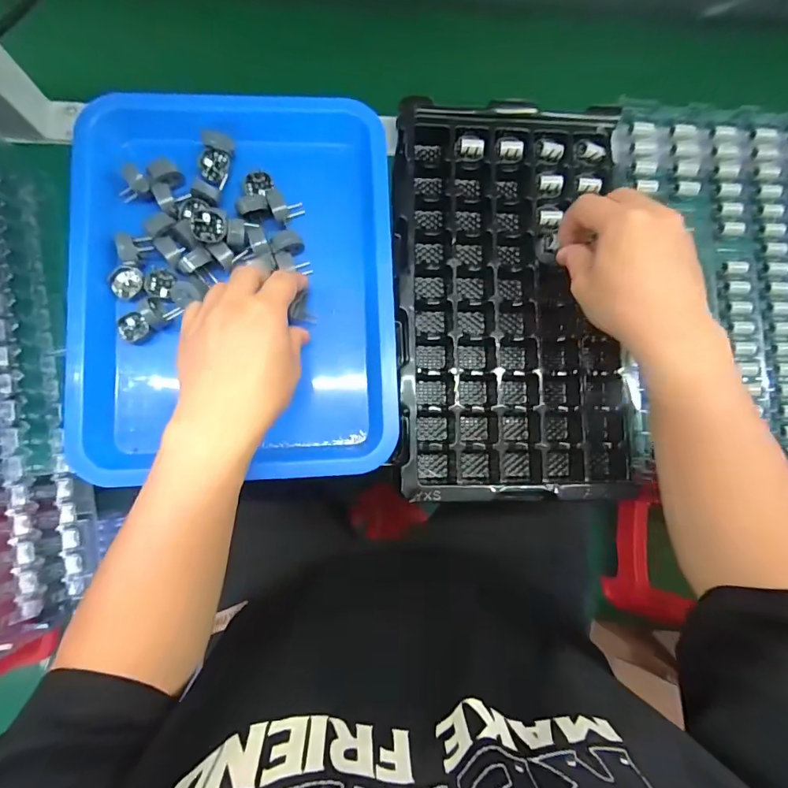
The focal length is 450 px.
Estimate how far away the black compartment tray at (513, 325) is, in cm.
41.2
